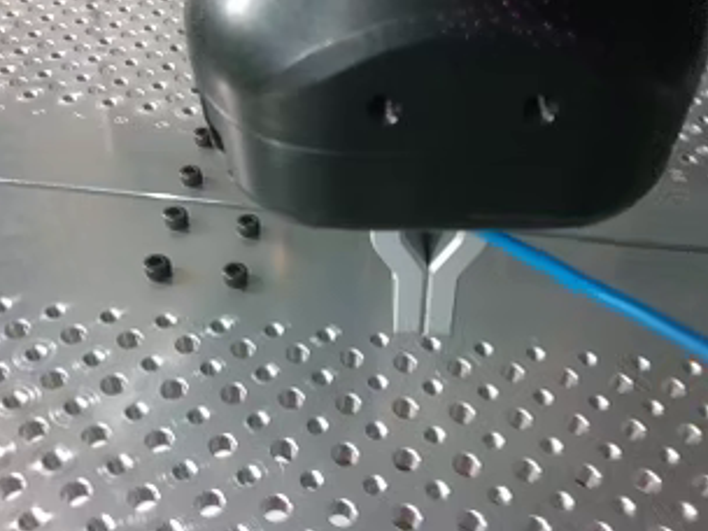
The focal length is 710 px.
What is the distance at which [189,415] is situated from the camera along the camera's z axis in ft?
0.778

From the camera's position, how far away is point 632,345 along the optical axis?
27.4 centimetres

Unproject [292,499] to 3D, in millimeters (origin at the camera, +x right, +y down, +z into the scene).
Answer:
(-19, 73, 218)

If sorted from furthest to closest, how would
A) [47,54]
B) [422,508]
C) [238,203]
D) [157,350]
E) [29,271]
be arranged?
[47,54], [238,203], [29,271], [157,350], [422,508]

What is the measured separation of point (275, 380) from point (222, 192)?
107 millimetres

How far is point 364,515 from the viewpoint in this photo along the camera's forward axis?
216 mm

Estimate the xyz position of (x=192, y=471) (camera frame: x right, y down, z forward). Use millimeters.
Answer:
(-51, 65, 223)

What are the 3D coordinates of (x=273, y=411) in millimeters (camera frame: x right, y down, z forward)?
(-27, 50, 241)

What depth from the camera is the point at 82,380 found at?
244mm

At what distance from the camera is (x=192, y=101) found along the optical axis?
0.371 metres

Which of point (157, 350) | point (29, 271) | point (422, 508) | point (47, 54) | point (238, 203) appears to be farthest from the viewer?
point (47, 54)

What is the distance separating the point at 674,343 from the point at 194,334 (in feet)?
0.610

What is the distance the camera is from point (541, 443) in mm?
239

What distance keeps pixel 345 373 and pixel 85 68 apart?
0.787 ft

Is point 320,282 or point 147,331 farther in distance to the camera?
point 320,282

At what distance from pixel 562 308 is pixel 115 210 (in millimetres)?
192

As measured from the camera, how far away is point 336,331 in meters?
0.268

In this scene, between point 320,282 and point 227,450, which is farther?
point 320,282

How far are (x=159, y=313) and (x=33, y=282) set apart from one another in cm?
5.1

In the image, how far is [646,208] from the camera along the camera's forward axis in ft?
1.103

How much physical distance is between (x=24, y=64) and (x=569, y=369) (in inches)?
12.59

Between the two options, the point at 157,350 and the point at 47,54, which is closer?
the point at 157,350

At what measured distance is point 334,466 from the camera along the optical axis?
0.746 feet
